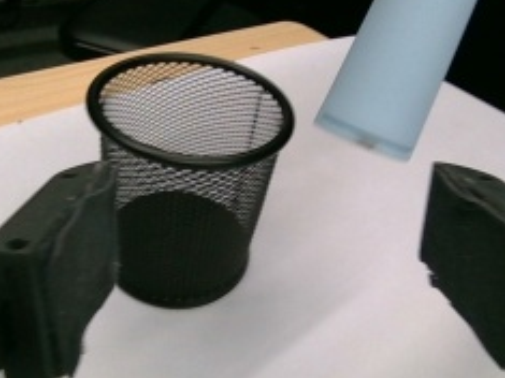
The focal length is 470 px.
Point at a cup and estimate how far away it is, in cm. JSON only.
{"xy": [192, 114], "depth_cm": 25.4}
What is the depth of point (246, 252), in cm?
24.8
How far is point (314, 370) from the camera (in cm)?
22.6
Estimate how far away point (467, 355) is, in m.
0.246
